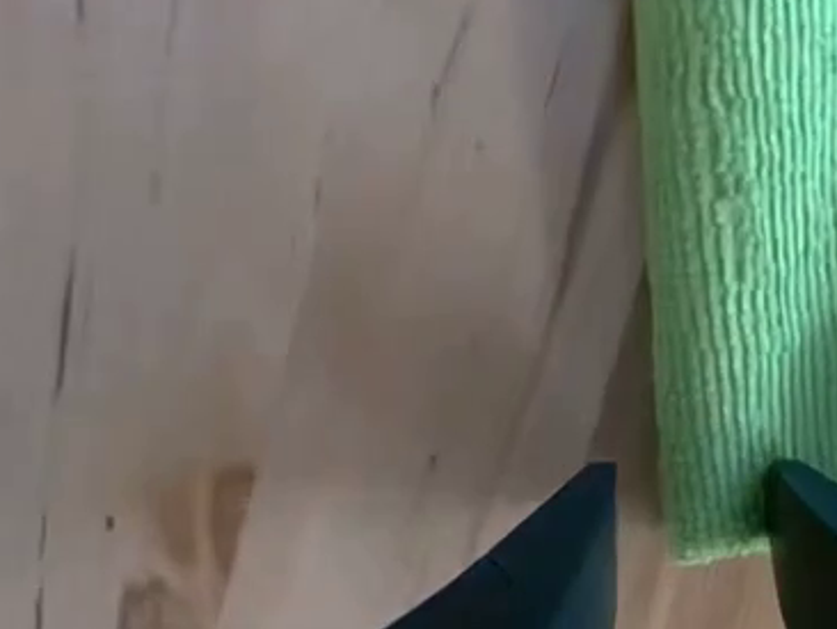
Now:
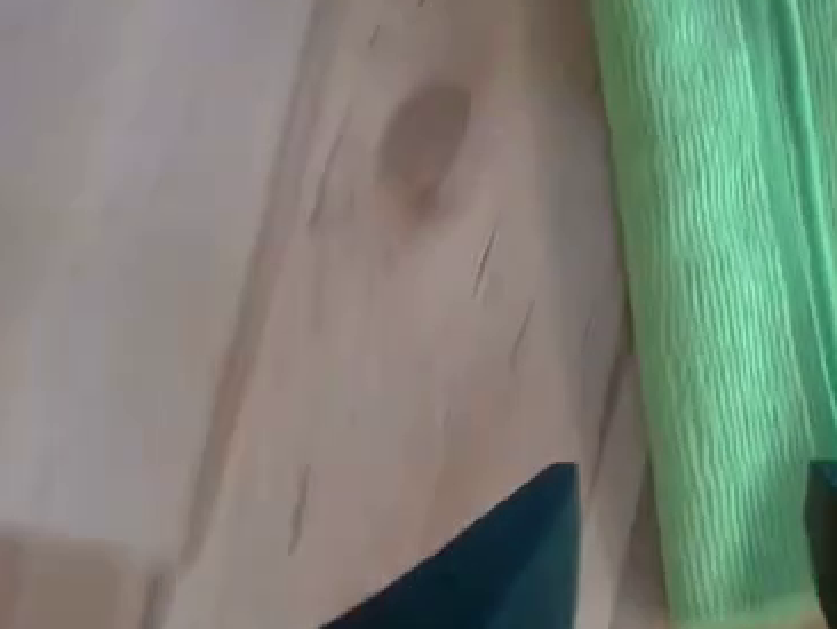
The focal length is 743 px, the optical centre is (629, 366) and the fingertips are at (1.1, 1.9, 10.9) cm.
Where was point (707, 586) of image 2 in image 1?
[712, 502]
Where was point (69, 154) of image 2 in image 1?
out of view
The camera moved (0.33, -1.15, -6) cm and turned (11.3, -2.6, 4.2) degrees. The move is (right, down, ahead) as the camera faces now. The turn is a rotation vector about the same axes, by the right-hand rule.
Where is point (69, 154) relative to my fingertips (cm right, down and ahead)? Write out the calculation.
Match in image 1: out of view, so can't triangulate
Depth by eye ≈ 15.6 cm
Right of the camera ≈ -11.9 cm
Down from the camera ≈ -4.5 cm
From the fingertips = (right, down, depth) − fingertips = (-11.9, -4.5, 15.6) − (1.1, 1.9, 10.9) = (-13.0, -6.4, 4.7) cm
Would closing now pinch that exact spot? no
